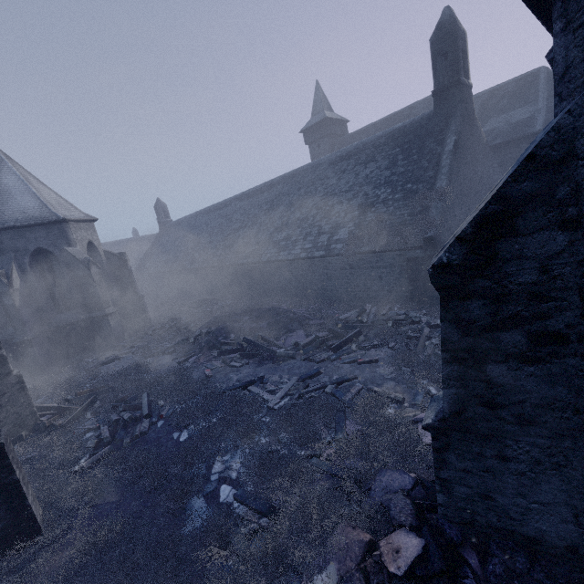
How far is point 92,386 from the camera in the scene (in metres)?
11.4

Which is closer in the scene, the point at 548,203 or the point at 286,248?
the point at 548,203

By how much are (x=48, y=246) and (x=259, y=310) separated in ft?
37.1

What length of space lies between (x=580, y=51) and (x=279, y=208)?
20.8 meters

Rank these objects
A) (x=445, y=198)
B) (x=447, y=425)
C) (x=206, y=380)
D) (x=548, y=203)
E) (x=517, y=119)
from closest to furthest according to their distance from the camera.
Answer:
1. (x=548, y=203)
2. (x=447, y=425)
3. (x=206, y=380)
4. (x=445, y=198)
5. (x=517, y=119)

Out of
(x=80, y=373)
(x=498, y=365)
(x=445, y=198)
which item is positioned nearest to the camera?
(x=498, y=365)

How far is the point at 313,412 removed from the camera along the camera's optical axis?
7.12m

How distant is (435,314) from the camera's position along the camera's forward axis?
36.7ft

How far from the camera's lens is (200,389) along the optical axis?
9.77 m

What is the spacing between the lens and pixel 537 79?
20.8 metres

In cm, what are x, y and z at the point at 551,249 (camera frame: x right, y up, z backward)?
(217, 35, -244)

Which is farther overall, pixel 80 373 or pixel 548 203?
pixel 80 373

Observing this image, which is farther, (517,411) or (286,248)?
(286,248)

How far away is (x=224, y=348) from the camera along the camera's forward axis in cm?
1248

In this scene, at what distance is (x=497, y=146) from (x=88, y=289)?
28.7m

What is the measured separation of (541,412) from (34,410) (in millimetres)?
12634

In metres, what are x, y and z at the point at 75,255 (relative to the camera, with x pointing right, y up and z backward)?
(-11.53, 1.97, -15.54)

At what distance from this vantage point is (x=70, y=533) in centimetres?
559

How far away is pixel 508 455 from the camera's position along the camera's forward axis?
310 centimetres

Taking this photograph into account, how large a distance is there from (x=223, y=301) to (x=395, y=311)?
15174 millimetres

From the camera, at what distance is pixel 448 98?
1449cm

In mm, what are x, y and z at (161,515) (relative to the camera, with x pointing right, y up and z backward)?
(-2521, -4295, -5621)

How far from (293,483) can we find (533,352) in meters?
4.51
